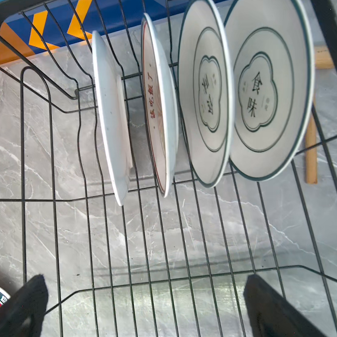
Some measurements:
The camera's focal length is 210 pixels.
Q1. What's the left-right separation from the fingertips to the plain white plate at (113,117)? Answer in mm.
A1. left 28 millimetres

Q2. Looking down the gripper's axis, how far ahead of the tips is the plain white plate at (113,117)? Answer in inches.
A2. 4.4 inches

